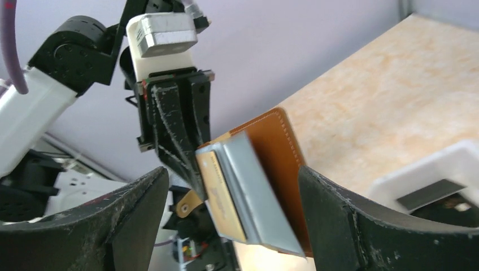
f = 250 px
The sideways correction needed to align the end effector with the gold card at pixel (223, 213) is 1 cm left.
Straight-line range from the fingertips to the leather cover at pixel (268, 129): 5 cm.
Along the camera's viewing axis, the gold card at pixel (223, 213) is 23 cm out.
